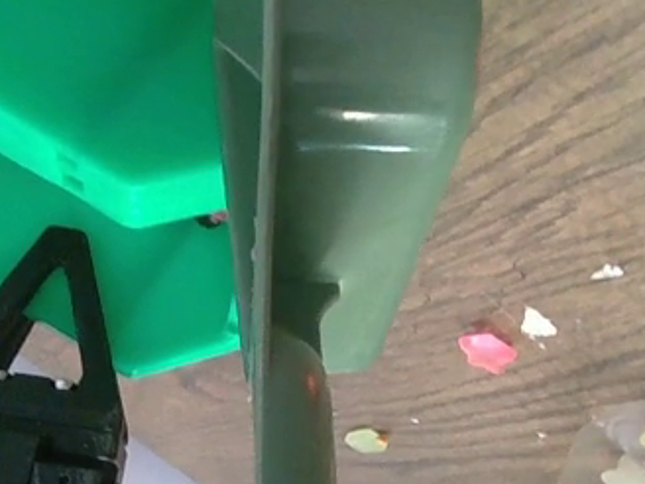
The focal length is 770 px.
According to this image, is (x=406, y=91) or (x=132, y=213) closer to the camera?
(x=406, y=91)

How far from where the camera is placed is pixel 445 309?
29.2 cm

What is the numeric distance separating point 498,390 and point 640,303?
9.3 cm

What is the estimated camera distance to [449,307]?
0.950 feet

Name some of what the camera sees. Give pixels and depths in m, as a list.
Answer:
- scoop [333,130]: 0.083 m

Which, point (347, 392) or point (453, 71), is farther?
point (347, 392)

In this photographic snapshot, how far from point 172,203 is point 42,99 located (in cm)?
3.7

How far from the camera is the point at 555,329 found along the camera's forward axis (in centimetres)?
27.0

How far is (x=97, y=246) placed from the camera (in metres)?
0.29

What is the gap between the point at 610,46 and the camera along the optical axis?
7.22 inches

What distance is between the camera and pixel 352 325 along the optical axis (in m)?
0.12

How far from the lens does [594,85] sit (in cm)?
19.2

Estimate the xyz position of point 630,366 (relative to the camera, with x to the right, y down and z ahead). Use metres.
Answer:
(0.106, 0.043, 0.265)

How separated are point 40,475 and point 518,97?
16.8 cm

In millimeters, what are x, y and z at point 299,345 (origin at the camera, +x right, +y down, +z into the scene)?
(-3, 13, 94)

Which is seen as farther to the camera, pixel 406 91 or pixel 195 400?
pixel 195 400

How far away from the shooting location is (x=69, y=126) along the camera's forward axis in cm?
17.2

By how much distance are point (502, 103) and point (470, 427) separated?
19.1 cm
